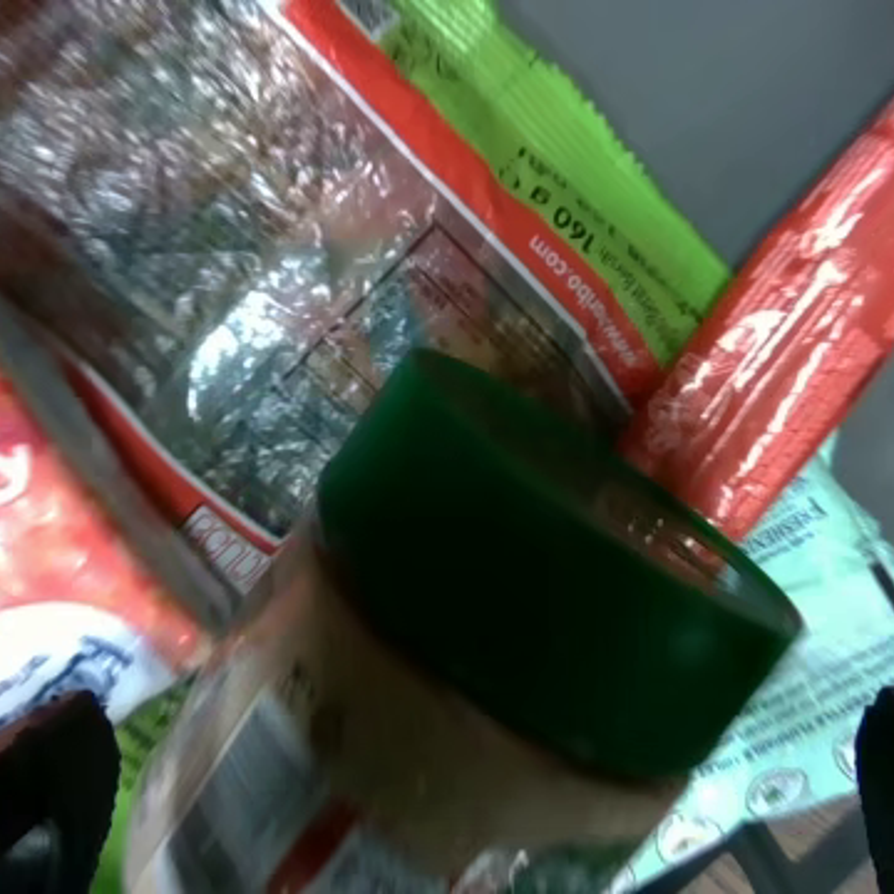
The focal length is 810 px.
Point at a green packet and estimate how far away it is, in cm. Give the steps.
Position in the image: (502, 95)
Edges: (502, 184), (591, 105)
Span in the image = sqrt((591 - 502)^2 + (184 - 105)^2) = 119 px
Actual span: about 2.1 cm
Distance = focal length * actual span / span in the image = 810 * 2.1 / 119 = 14.3 cm
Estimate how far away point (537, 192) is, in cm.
14.3
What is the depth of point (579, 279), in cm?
14.6
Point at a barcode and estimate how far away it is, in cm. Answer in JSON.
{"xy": [259, 795], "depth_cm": 8.9}
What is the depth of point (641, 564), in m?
0.08
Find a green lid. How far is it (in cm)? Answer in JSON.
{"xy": [542, 579], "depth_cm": 8.3}
